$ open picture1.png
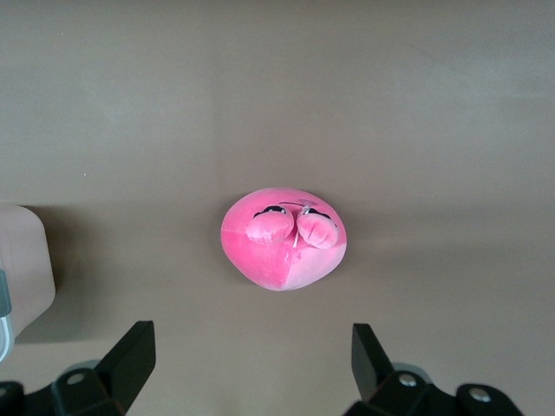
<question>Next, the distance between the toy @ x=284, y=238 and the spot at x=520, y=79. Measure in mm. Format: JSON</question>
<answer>{"value_mm": 462}</answer>
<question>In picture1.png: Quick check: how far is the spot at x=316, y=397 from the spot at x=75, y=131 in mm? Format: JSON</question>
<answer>{"value_mm": 640}</answer>
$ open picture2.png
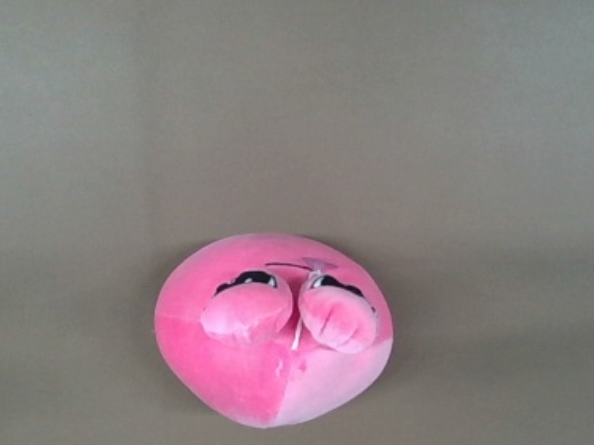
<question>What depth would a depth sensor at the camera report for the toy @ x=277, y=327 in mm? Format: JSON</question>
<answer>{"value_mm": 364}</answer>
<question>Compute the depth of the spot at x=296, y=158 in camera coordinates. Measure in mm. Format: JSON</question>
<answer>{"value_mm": 534}</answer>
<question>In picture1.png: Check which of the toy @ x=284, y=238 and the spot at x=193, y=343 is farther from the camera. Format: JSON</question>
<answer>{"value": "spot at x=193, y=343"}</answer>
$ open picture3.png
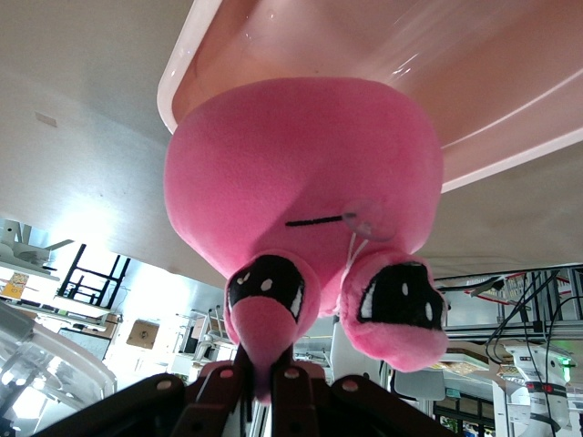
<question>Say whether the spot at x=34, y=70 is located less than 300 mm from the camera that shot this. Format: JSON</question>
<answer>{"value": false}</answer>
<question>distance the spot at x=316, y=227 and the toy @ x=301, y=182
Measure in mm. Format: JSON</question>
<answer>{"value_mm": 24}</answer>
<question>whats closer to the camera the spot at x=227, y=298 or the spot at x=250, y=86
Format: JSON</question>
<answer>{"value": "spot at x=227, y=298"}</answer>
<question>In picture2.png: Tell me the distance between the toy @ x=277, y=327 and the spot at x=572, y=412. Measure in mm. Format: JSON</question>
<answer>{"value_mm": 363}</answer>
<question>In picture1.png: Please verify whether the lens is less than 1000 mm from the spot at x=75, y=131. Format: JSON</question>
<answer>{"value": true}</answer>
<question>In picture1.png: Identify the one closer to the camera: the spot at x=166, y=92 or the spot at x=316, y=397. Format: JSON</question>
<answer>{"value": "spot at x=166, y=92"}</answer>
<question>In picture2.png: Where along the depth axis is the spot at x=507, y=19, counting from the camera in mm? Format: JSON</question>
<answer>{"value_mm": 528}</answer>
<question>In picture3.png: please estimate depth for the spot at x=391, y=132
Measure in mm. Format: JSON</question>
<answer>{"value_mm": 182}</answer>
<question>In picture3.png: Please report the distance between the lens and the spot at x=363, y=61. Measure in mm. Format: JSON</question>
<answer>{"value_mm": 364}</answer>
